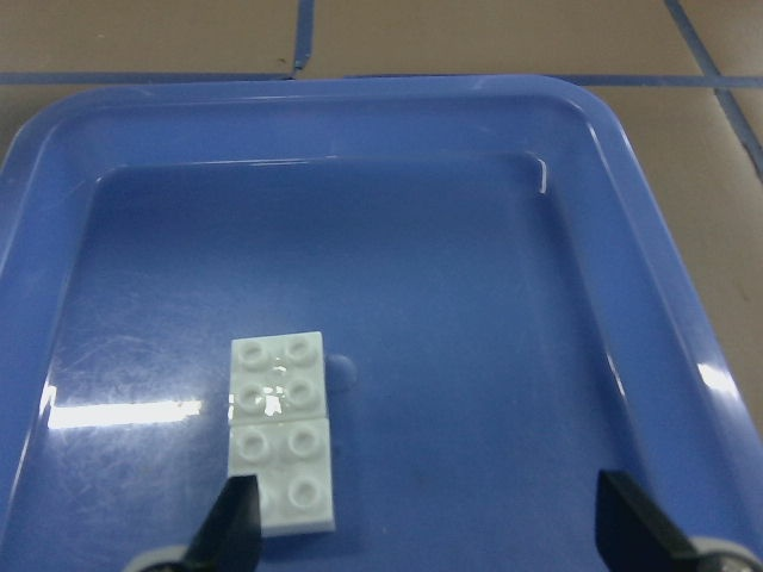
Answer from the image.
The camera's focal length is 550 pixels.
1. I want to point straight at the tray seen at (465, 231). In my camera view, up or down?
Up
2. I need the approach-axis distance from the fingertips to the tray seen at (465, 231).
10.0 cm
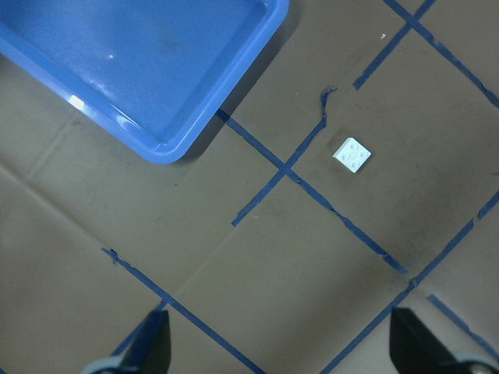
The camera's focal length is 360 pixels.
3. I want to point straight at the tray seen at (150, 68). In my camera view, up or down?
Up
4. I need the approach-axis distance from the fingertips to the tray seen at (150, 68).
31.4 cm
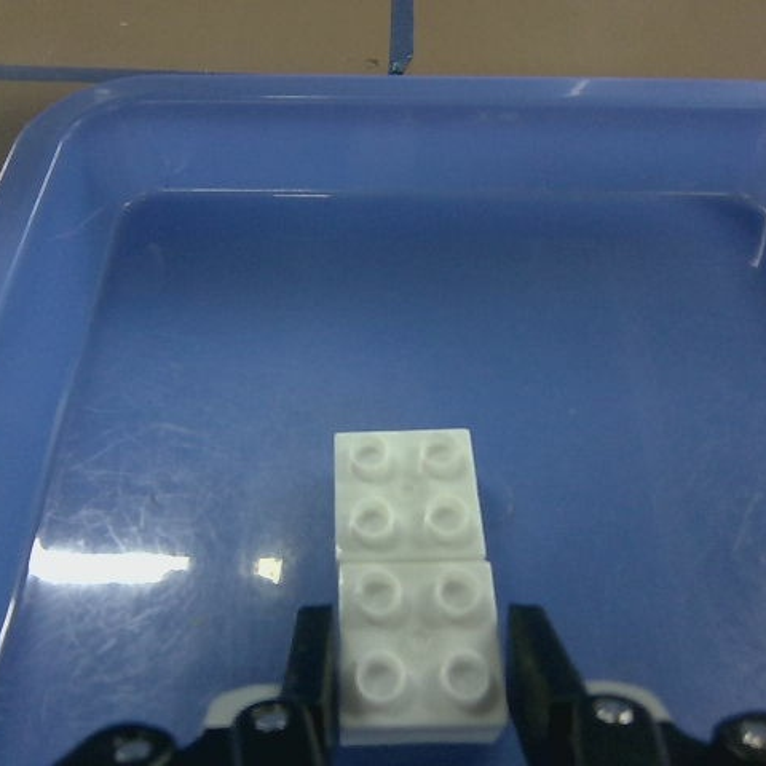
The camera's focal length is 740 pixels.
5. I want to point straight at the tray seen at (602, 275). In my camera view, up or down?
Up
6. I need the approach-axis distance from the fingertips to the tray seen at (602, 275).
8.1 cm
